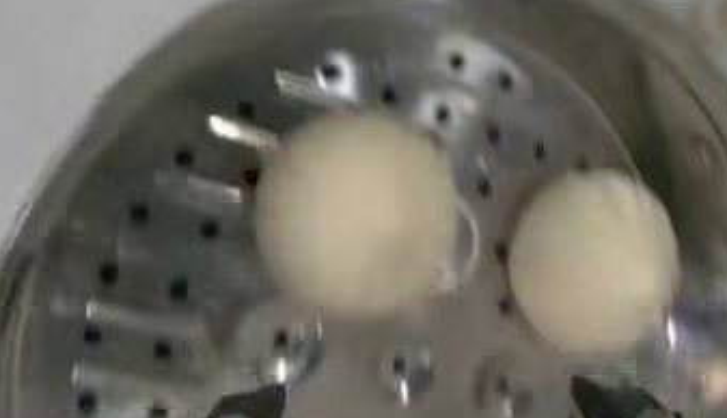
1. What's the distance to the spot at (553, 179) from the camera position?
approx. 31.5 centimeters
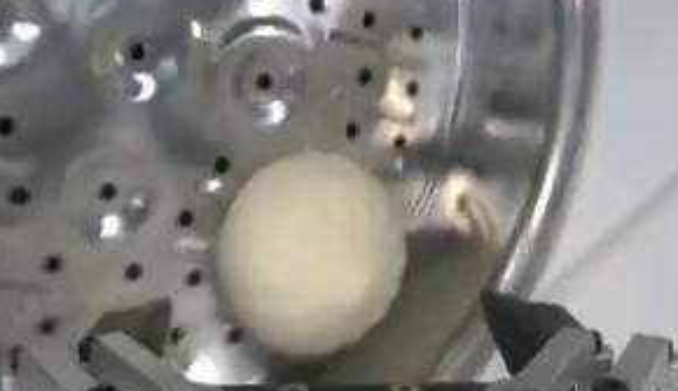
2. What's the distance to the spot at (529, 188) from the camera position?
approx. 30.5 centimeters
